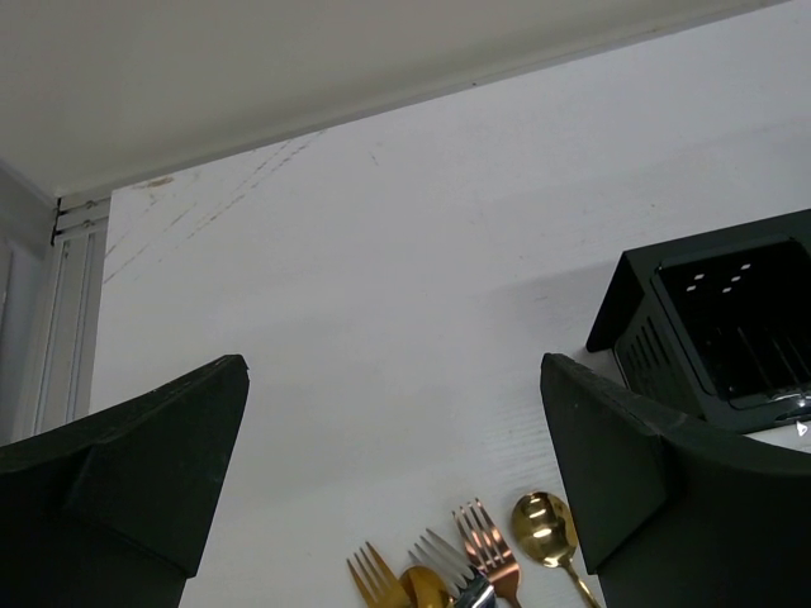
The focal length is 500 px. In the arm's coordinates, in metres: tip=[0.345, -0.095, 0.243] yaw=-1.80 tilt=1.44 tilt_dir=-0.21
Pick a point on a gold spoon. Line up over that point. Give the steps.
Gold spoon: at (545, 532)
Where the gripper would land: (448, 505)
Offset right in the picture ≈ 0.060 m
Offset up in the picture ≈ -0.021 m
Picture right, in the arm's axes = (cos(yaw), sin(yaw)) = (cos(-1.80), sin(-1.80)) = (-0.227, -0.974)
Picture up, in the arm's axes = (-sin(yaw), cos(yaw)) = (0.974, -0.227)
Move = offset right × picture right + offset up × picture up = 0.060 × (-0.227, -0.974) + (-0.021) × (0.974, -0.227) = (-0.034, -0.054) m
Target = tip + move = (0.345, -0.095) + (-0.034, -0.054) = (0.311, -0.149) m
Distance to move = √((-0.034)² + (-0.054)²) = 0.064 m
Lined up to begin with (within 0.02 m)? 0.064 ≥ 0.02, so no
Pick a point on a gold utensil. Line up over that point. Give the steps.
Gold utensil: at (491, 556)
Where the gripper would land: (448, 505)
Offset right in the picture ≈ 0.026 m
Offset up in the picture ≈ -0.033 m
Picture right, in the arm's axes = (cos(yaw), sin(yaw)) = (cos(-1.80), sin(-1.80)) = (-0.227, -0.974)
Picture up, in the arm's axes = (-sin(yaw), cos(yaw)) = (0.974, -0.227)
Move = offset right × picture right + offset up × picture up = 0.026 × (-0.227, -0.974) + (-0.033) × (0.974, -0.227) = (-0.038, -0.018) m
Target = tip + move = (0.345, -0.095) + (-0.038, -0.018) = (0.307, -0.113) m
Distance to move = √((-0.038)² + (-0.018)²) = 0.042 m
Lined up to begin with (within 0.02 m)? 0.042 ≥ 0.02, so no
